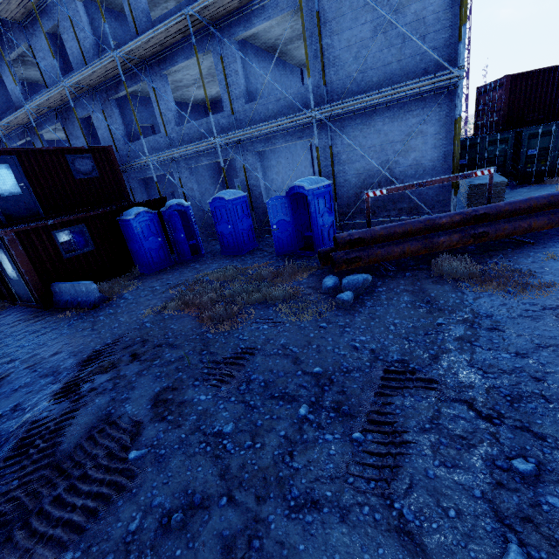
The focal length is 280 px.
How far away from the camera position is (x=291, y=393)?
13.1ft

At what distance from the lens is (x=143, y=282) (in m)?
9.95

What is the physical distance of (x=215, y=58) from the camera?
37.1 feet

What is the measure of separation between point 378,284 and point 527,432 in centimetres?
397

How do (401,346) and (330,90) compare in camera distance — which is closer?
(401,346)

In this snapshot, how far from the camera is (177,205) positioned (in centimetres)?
1100

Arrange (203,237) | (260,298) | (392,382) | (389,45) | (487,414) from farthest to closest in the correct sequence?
(203,237) > (389,45) > (260,298) > (392,382) > (487,414)

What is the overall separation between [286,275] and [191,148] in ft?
27.6

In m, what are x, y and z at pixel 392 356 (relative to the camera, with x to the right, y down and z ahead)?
(1.71, 1.17, 4.23)

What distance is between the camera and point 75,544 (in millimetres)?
2693

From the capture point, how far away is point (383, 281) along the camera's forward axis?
261 inches

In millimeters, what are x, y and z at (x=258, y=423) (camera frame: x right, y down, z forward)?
(-263, 1838, 3576)

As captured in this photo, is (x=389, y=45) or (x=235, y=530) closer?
(x=235, y=530)

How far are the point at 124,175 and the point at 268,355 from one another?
16.3 m

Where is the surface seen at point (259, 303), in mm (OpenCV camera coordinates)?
(-471, 576, 6699)

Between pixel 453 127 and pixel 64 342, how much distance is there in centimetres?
1256

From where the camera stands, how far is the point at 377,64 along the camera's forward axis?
9086 millimetres

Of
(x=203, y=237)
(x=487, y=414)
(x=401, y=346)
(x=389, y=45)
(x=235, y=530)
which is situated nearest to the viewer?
(x=235, y=530)

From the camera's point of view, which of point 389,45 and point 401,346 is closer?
point 401,346

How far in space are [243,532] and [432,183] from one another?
27.5 ft

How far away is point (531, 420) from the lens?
9.73 ft

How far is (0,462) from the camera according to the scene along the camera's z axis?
3678mm

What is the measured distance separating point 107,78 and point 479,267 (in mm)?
17571
